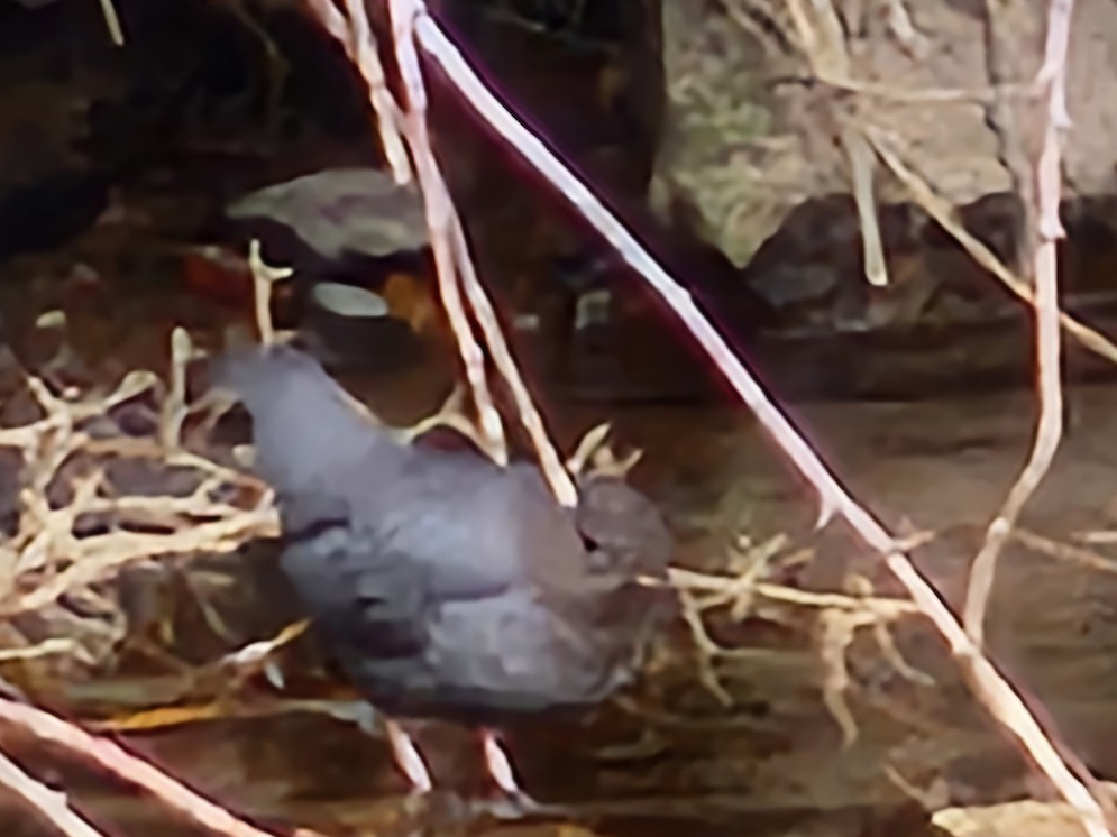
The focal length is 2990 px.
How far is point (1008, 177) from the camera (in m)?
0.82
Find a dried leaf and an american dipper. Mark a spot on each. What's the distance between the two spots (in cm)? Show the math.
Dried leaf: at (1014, 826), depth ≈ 83.3 cm
American dipper: at (446, 563), depth ≈ 81.8 cm
Difference across the image ≈ 17.4 cm
Depth difference = 83.3 - 81.8 = 1.5 cm
Total distance = sqrt(difference across the image^2 + depth difference^2) = sqrt(17.4^2 + 1.5^2) = 17.5 cm
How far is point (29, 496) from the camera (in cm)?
83.8
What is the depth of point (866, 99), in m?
0.82
